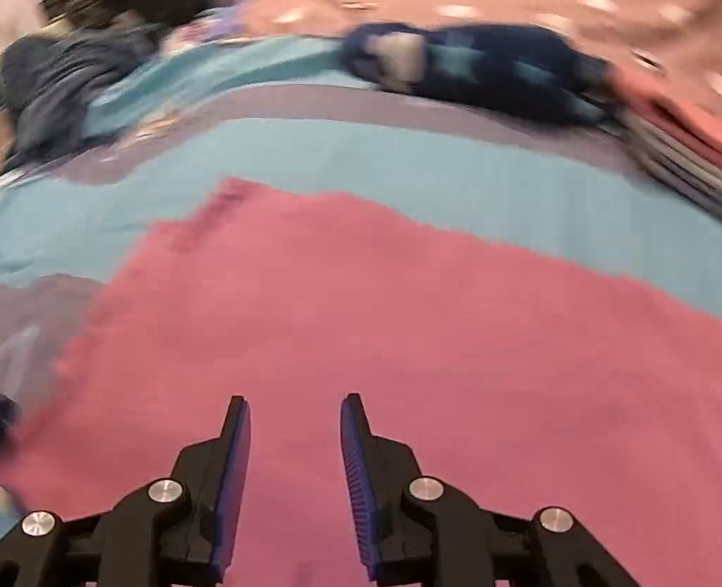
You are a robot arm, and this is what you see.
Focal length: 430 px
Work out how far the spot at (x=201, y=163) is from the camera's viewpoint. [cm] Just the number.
38.6
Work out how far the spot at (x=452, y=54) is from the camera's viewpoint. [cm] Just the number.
40.4
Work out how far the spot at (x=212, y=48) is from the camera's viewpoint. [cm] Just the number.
75.9
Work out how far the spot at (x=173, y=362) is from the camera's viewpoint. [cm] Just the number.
22.4
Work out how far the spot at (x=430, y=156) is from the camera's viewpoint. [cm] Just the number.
35.2
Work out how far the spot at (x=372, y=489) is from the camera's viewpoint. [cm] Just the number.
8.2
